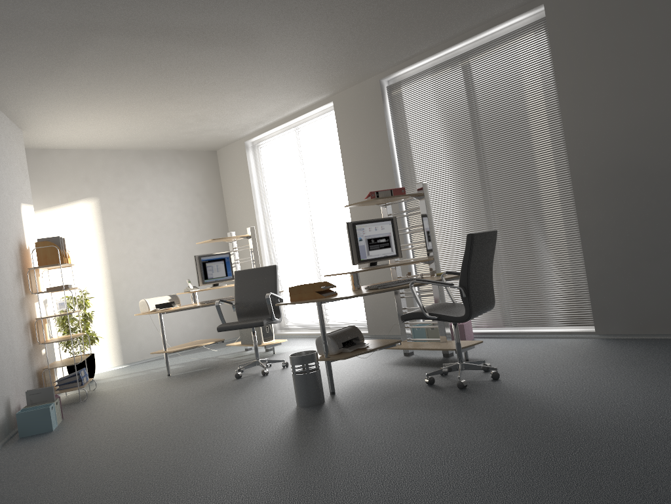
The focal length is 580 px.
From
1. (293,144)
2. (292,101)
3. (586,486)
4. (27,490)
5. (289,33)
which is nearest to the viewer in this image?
(586,486)

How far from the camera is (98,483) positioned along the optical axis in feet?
10.4

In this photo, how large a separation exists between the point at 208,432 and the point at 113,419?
130cm

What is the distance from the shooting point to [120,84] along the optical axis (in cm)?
563

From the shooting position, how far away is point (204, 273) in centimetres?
705

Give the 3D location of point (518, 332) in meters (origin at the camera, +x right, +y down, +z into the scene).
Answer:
(1.76, 0.77, 5.57)

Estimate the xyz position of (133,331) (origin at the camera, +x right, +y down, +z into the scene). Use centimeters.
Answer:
(-279, 109, 803)

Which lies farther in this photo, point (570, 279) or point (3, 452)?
point (570, 279)

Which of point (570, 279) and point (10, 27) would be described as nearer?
point (10, 27)

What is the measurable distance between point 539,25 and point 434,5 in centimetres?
102

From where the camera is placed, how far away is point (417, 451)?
9.53 ft

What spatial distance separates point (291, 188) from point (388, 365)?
3.72m

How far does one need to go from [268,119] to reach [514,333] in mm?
4271

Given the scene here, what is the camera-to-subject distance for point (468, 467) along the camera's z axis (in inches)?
103

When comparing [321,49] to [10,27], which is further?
[321,49]

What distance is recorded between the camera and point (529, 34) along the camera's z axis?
5.25 metres

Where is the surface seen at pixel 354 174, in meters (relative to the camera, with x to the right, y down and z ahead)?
(0.23, -0.93, 6.99)

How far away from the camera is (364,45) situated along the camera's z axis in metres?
5.58

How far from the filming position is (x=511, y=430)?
3003mm

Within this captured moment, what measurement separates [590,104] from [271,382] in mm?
3639

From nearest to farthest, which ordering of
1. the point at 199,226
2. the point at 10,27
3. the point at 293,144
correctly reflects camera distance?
the point at 10,27 < the point at 293,144 < the point at 199,226

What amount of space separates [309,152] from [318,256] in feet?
4.64

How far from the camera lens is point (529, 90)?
5314 millimetres
